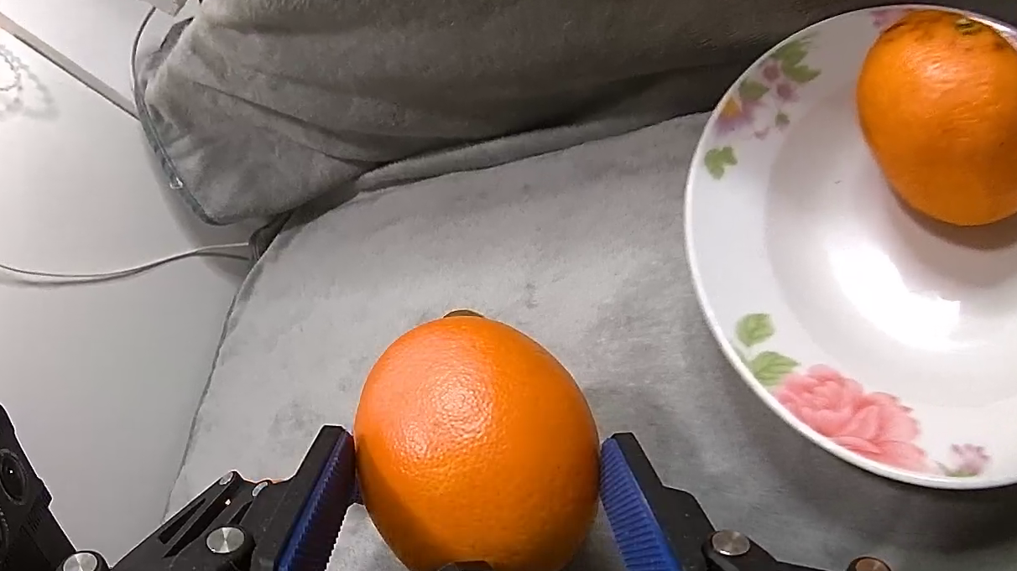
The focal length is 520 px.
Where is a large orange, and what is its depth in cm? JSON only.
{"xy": [474, 432], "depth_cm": 10.8}
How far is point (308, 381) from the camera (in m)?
0.324
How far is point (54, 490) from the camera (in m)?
0.331
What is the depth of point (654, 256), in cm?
19.7
